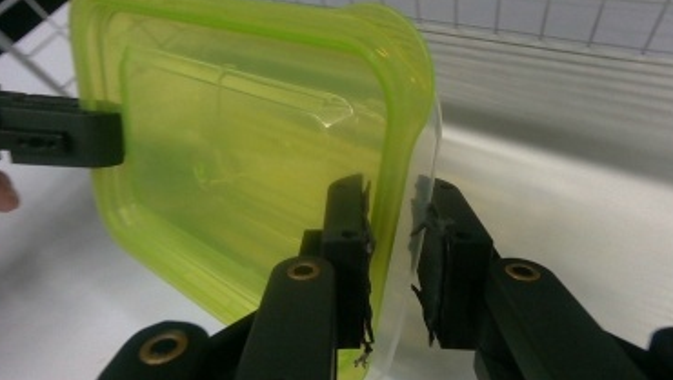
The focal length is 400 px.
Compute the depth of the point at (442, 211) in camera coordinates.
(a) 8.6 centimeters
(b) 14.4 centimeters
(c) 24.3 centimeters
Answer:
a
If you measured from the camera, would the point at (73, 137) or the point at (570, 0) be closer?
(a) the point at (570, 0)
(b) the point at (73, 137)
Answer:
b
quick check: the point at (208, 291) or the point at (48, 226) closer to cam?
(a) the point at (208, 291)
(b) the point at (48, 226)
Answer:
a
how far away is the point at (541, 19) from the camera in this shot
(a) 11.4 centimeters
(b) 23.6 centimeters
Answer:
b
